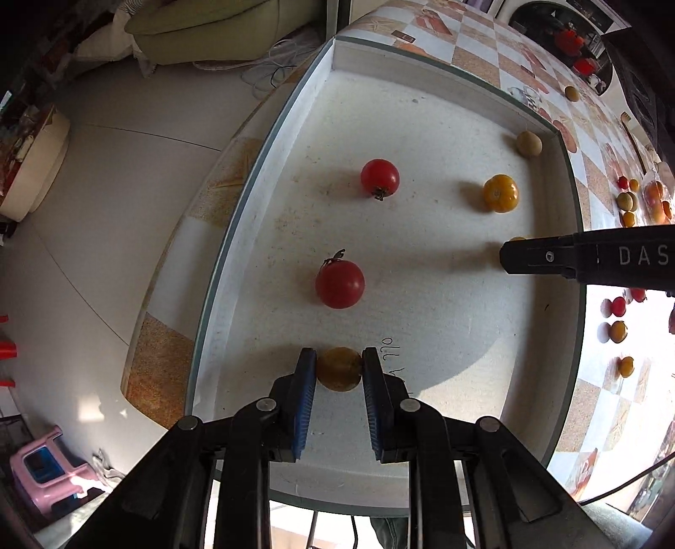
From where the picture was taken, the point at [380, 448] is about 6.8 cm away.
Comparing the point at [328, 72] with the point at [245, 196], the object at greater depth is the point at [328, 72].
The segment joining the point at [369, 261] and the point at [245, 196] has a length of 7.0 cm.
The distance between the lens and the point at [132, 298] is 67.7 cm.
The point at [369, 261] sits 13.5 cm from the camera.
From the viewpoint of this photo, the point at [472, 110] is 16.1 cm away.
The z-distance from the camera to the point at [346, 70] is 15.7 cm.
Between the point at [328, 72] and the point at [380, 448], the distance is 23.5 cm.
